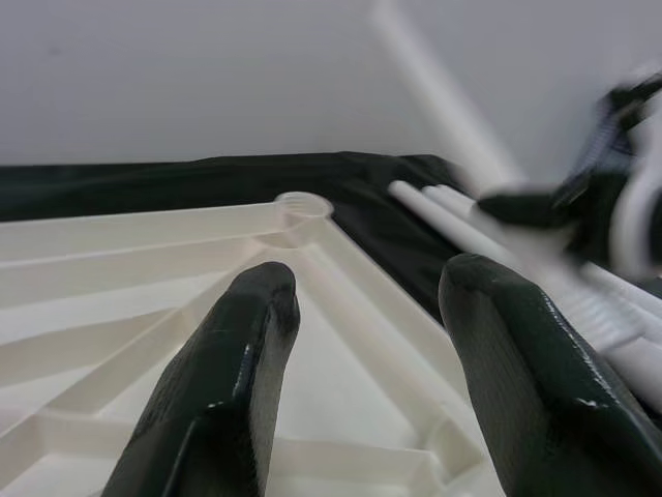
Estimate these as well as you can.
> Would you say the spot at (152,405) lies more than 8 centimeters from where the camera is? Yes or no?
No
